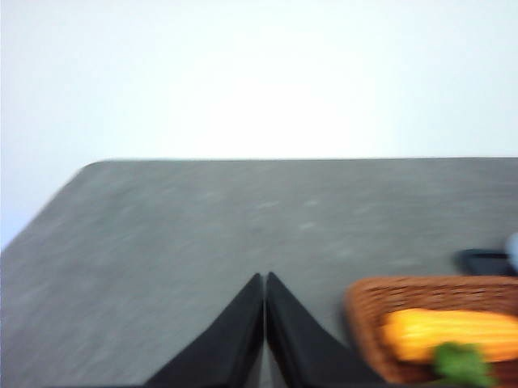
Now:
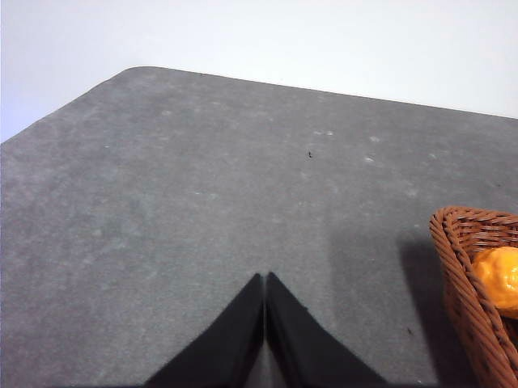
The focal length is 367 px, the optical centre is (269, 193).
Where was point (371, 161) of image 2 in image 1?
[309, 227]
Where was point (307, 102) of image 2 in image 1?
[251, 173]
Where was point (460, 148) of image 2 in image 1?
[383, 198]
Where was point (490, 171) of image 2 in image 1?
[409, 218]
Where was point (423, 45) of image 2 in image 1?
[341, 111]
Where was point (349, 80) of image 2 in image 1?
[285, 147]
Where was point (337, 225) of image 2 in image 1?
hidden
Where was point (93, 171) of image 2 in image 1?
[66, 288]
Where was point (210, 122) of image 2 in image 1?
[166, 213]
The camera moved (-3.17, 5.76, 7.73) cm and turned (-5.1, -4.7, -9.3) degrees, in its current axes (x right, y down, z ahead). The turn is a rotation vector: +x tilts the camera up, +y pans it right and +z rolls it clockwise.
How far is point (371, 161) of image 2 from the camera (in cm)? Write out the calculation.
Same point in image 1: (309, 227)
Lens distortion: small
Corrected for the turn = (309, 227) rotated by (5.1, 4.7, 9.3) degrees = (336, 203)
Shift in y = 203 - 161 = 42 px
Pixels from centre = 203 - 193 = 10 px
Depth = (focal length * move down - pixels from centre * move ahead) / shift = (367 * 5.76 - 10 * 7.73) / 42 = (2113.92 - 77.3) / 42 = 2036.62 / 42 = 48.5 cm
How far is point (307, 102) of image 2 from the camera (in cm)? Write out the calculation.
Same point in image 1: (251, 173)
Lens distortion: small
Corrected for the turn = (251, 173) rotated by (5.1, 4.7, 9.3) degrees = (287, 140)
Shift in y = 140 - 102 = 38 px
Pixels from centre = 140 - 193 = -53 px
Depth = (focal length * move down - pixels from centre * move ahead) / shift = (367 * 5.76 - (-53) * 7.73) / 38 = (2113.92 - (-409.69)) / 38 = 2523.61 / 38 = 66.4 cm
